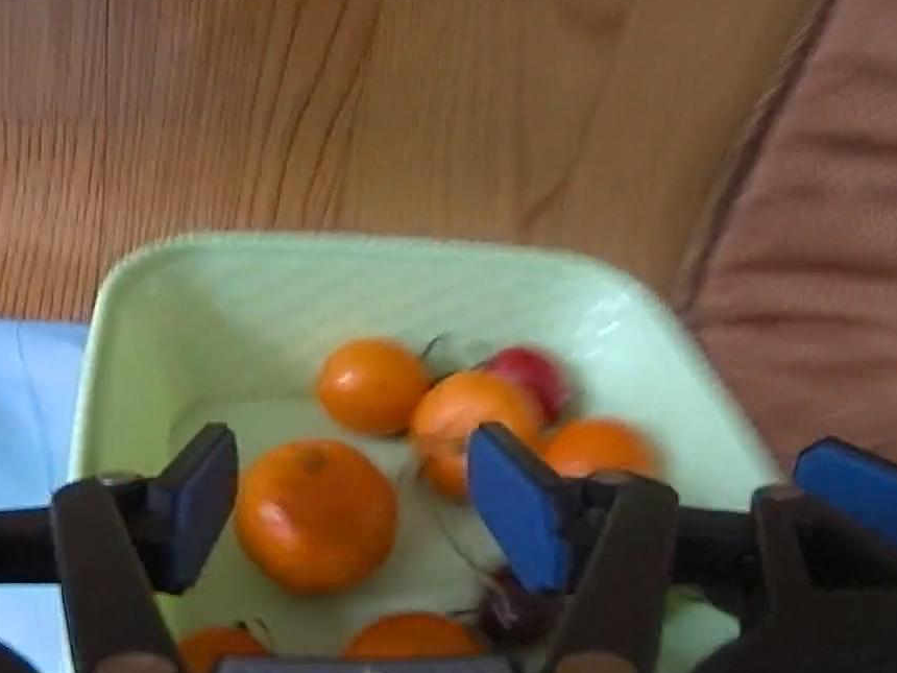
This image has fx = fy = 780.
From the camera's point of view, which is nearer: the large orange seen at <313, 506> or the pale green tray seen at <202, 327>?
The large orange
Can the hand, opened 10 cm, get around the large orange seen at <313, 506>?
Yes
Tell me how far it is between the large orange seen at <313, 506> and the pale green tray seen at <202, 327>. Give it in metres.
0.073 m
